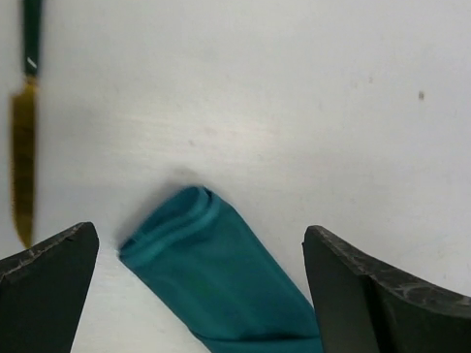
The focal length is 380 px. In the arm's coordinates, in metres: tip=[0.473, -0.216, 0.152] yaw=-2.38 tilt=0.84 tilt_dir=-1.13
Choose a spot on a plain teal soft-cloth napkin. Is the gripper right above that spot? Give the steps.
Plain teal soft-cloth napkin: pixel (194, 252)
Going straight down, the gripper lands at: (145, 195)
Gap right in the image ≈ 0.031 m
Gap up in the image ≈ -0.041 m
Image right, in the arm's axes = (cos(yaw), sin(yaw)) = (cos(-2.38), sin(-2.38)) = (-0.724, -0.690)
Image up, in the arm's axes = (-sin(yaw), cos(yaw)) = (0.690, -0.724)
Move = gap right × image right + gap up × image up = 0.031 × (-0.724, -0.690) + (-0.041) × (0.690, -0.724) = (-0.051, 0.008) m
Goal = tip + move = (0.473, -0.216) + (-0.051, 0.008) = (0.422, -0.208) m
Length of the move = √((-0.051)² + 0.008²) = 0.052 m
Lined up (within 0.02 m)? 0.052 ≥ 0.02, so no
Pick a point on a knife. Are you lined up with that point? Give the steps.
Knife: pixel (21, 102)
Going straight down, the gripper lands at: (145, 195)
Gap right in the image ≈ -0.078 m
Gap up in the image ≈ 0.063 m
Image right, in the arm's axes = (cos(yaw), sin(yaw)) = (cos(-2.38), sin(-2.38)) = (-0.724, -0.690)
Image up, in the arm's axes = (-sin(yaw), cos(yaw)) = (0.690, -0.724)
Move = gap right × image right + gap up × image up = -0.078 × (-0.724, -0.690) + 0.063 × (0.690, -0.724) = (0.100, 0.008) m
Goal = tip + move = (0.473, -0.216) + (0.100, 0.008) = (0.573, -0.208) m
Length of the move = √(0.100² + 0.008²) = 0.100 m
Lined up (within 0.02 m)? 0.100 ≥ 0.02, so no
